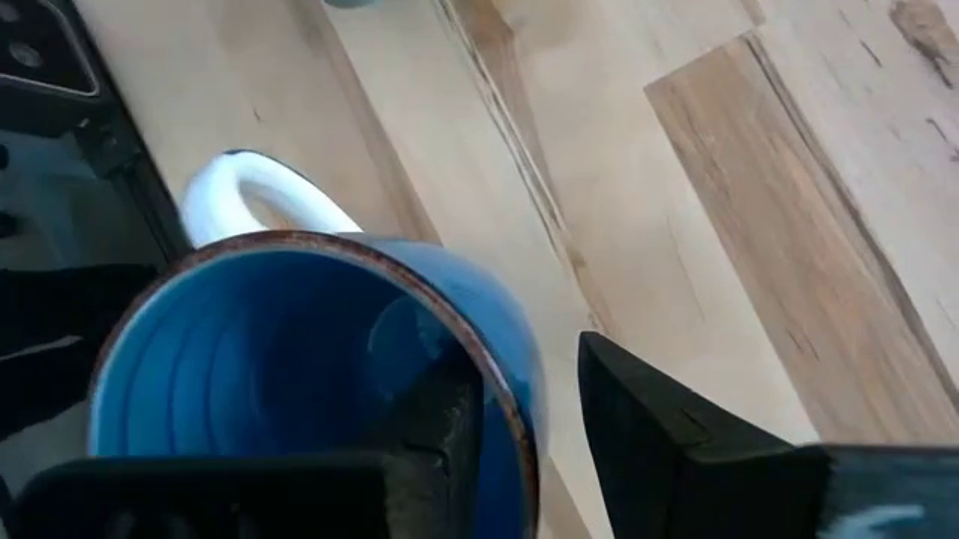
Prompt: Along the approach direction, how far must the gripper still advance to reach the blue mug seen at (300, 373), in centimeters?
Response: about 2.7cm

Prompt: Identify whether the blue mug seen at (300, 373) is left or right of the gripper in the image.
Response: left

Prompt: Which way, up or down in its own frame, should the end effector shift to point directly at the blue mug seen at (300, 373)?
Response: down

